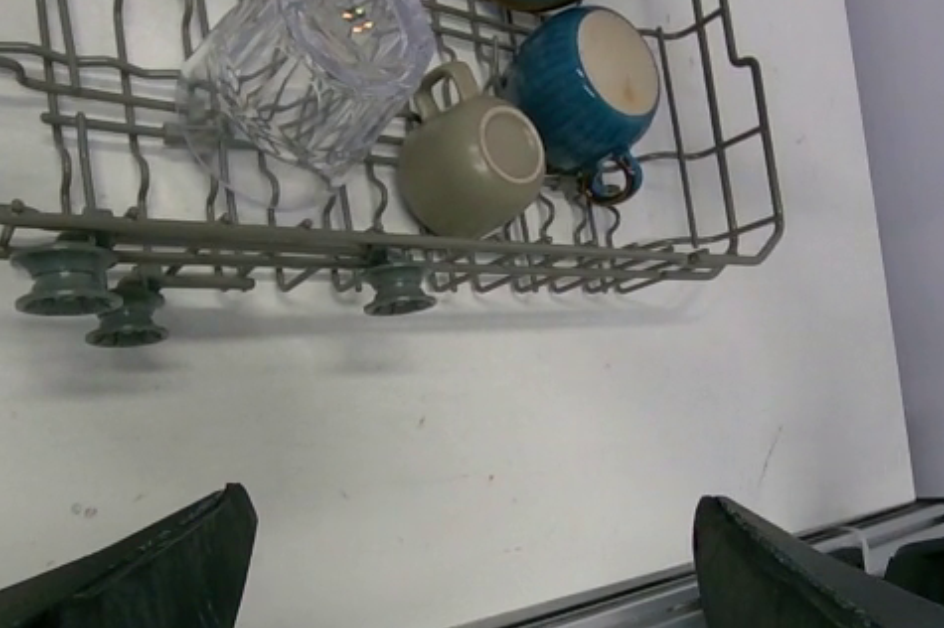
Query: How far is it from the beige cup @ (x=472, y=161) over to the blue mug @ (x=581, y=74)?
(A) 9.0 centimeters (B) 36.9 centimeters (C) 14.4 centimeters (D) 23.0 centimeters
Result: A
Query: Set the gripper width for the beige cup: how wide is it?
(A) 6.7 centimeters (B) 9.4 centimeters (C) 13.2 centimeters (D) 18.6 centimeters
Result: A
